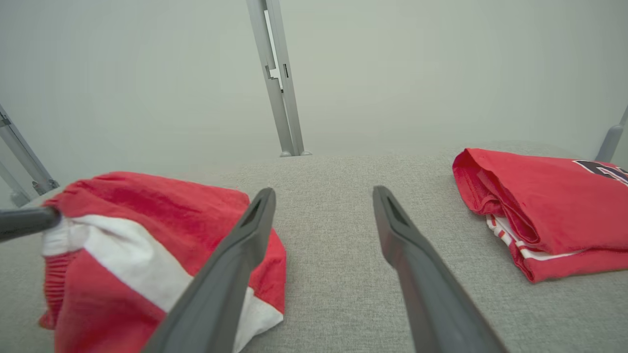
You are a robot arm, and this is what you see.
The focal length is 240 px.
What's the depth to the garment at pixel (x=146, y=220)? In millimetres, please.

138 millimetres

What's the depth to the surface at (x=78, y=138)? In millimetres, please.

865 millimetres

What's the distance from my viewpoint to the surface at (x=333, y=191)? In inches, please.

13.1 inches

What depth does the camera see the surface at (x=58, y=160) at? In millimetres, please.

927 millimetres

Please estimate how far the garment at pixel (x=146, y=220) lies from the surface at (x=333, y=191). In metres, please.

0.229 metres

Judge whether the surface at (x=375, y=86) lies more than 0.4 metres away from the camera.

yes

